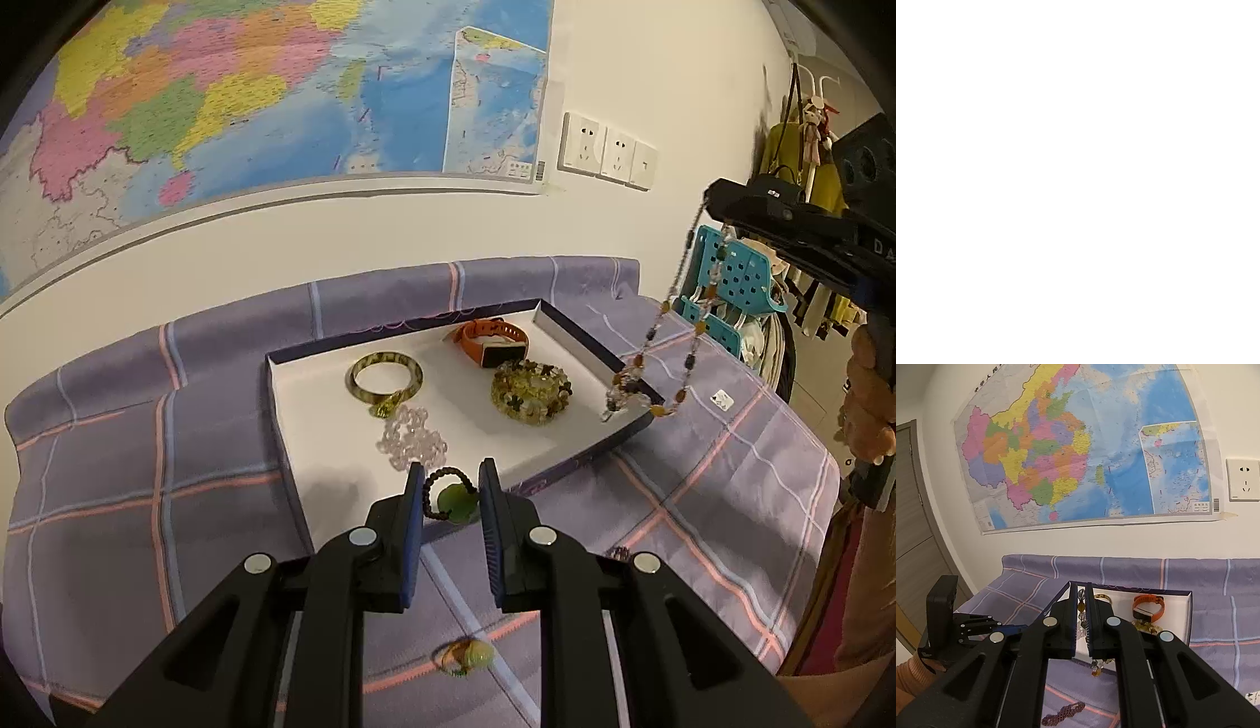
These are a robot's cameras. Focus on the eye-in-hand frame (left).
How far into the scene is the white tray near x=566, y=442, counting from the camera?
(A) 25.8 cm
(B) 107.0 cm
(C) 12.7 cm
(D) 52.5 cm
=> A
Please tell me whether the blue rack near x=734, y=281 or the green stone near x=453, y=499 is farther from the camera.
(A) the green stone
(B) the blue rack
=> B
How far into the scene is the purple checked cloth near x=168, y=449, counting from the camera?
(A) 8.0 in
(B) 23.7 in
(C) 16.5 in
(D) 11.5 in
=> A
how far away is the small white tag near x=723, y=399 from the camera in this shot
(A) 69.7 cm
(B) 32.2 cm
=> B
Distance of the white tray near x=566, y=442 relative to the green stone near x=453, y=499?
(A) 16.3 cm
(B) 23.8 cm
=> A
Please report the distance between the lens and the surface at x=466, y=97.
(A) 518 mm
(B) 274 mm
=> B
